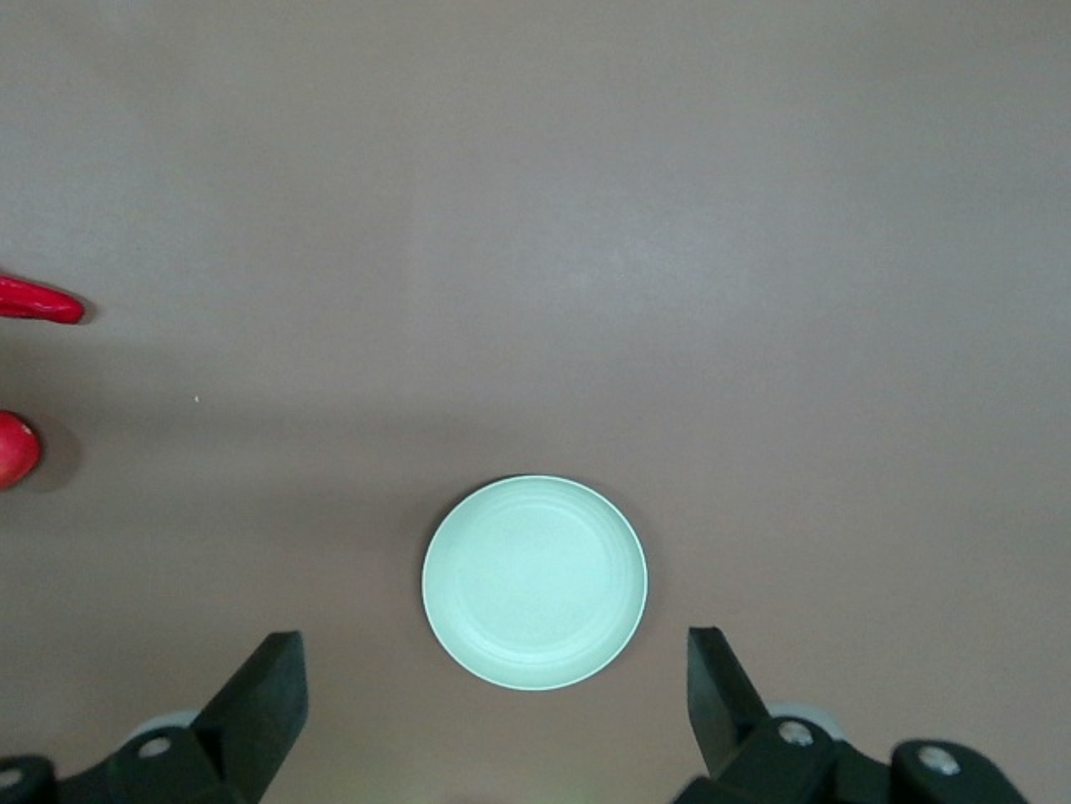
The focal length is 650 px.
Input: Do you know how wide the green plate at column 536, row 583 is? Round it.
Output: Looks like 22 cm.
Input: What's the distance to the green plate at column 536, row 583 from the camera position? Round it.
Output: Its depth is about 66 cm.
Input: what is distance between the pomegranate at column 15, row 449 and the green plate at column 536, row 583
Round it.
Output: Around 50 cm, point to point.
